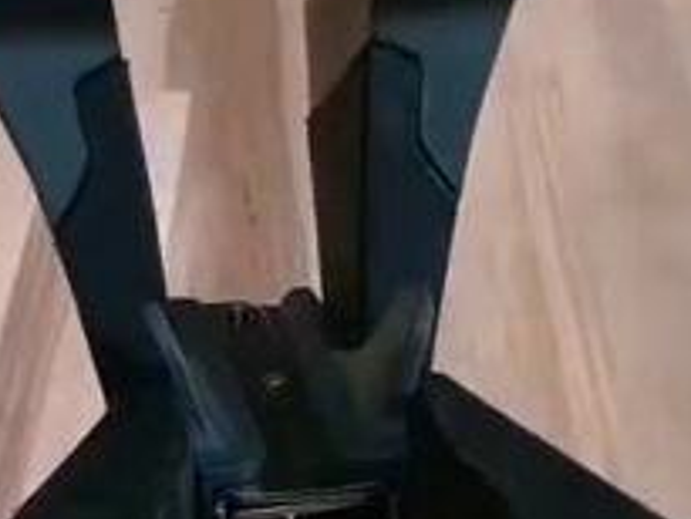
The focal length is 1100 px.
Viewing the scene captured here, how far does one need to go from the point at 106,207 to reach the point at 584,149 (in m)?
0.291

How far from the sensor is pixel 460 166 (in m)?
0.125

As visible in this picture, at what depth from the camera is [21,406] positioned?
0.293m

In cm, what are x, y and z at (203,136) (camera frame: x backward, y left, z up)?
(-37.2, 5.0, 4.3)

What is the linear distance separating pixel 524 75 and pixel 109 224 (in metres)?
0.313

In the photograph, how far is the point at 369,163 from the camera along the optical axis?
12.3cm

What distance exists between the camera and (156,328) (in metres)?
0.117

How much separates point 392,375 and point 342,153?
30mm

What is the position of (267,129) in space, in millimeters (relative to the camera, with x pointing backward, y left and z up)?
(-378, 28, 45)

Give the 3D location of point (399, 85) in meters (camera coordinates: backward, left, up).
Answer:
(-0.124, -0.005, 0.019)

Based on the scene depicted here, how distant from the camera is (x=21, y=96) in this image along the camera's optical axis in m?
0.114

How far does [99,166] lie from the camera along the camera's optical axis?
116 millimetres

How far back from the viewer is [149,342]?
118 mm

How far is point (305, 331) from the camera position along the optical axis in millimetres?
123

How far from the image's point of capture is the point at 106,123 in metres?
0.116

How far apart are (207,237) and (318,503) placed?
9.69 inches
